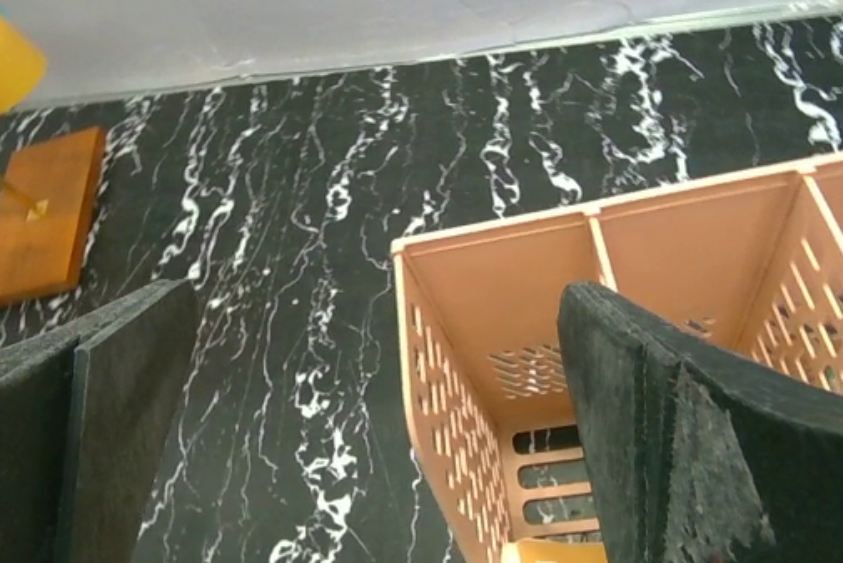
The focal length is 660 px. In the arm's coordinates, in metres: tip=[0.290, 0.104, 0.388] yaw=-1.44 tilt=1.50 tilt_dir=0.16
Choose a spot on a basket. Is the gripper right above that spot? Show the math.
Basket: at (793, 263)
Going straight down, the gripper lands at: (542, 544)
Gap right in the image ≈ 0.136 m
Gap up in the image ≈ 0.067 m
Image right, in the arm's axes = (cos(yaw), sin(yaw)) = (cos(-1.44), sin(-1.44)) = (0.130, -0.991)
Image up, in the arm's axes = (-sin(yaw), cos(yaw)) = (0.991, 0.130)
Move = gap right · image right + gap up · image up = 0.136 · (0.130, -0.991) + 0.067 · (0.991, 0.130) = (0.084, -0.126) m
Goal = tip + move = (0.290, 0.104) + (0.084, -0.126) = (0.374, -0.022) m
Length of the move = √(0.084² + (-0.126)²) = 0.151 m
Lined up (within 0.02 m)? 0.151 ≥ 0.02, so no
